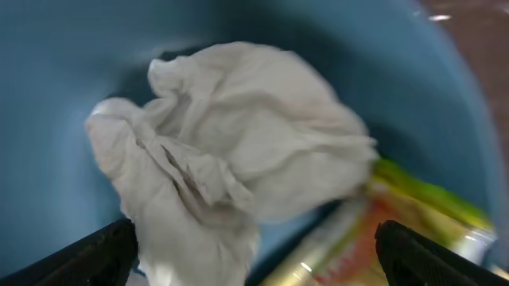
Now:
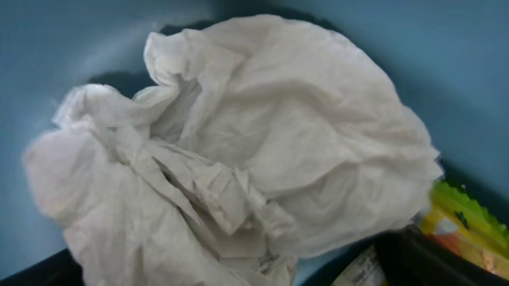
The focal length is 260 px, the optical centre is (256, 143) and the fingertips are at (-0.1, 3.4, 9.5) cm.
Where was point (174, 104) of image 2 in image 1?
[173, 111]
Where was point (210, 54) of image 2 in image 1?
[197, 74]
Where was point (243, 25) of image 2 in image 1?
[222, 51]
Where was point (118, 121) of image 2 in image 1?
[136, 121]
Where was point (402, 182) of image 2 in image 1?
[343, 163]
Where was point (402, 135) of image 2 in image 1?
[340, 128]
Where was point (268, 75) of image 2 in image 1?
[240, 87]
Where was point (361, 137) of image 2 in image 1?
[310, 131]
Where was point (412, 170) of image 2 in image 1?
[349, 154]
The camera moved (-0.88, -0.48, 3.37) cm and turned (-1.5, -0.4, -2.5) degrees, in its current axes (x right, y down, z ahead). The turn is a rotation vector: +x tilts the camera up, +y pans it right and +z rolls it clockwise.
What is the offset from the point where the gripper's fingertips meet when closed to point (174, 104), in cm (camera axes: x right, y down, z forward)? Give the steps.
Match in image 1: (173, 111)
Lens distortion: small
With the camera's turn undone = (173, 111) rotated by (1.5, 0.4, 2.5) degrees = (176, 101)
Parallax in y = 101 - 104 = -3 px, too small to triangulate
Depth ≈ 8.7 cm
Right of the camera = (x - centre x) · depth / focal length = (174 - 256) · 8.7 / 260 = -2.7 cm
Down from the camera = (y - centre y) · depth / focal length = (104 - 143) · 8.7 / 260 = -1.3 cm
Offset = (right, down, depth) - fingertips = (-2.7, -1.3, 8.7) - (-0.1, 3.4, 9.5) = (-2.6, -4.7, -0.8) cm
Between the fingers? no
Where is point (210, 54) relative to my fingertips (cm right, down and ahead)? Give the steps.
Match in image 1: (197, 74)
Lens distortion: small, but the parallax is too slight for a reliable depth
Depth ≈ 8.3 cm
Right of the camera = (x - centre x) · depth / focal length = (210 - 256) · 8.3 / 260 = -1.5 cm
Down from the camera = (y - centre y) · depth / focal length = (54 - 143) · 8.3 / 260 = -2.8 cm
Offset = (right, down, depth) - fingertips = (-1.5, -2.8, 8.3) - (-0.1, 3.4, 9.5) = (-1.4, -6.2, -1.2) cm
Between the fingers? no
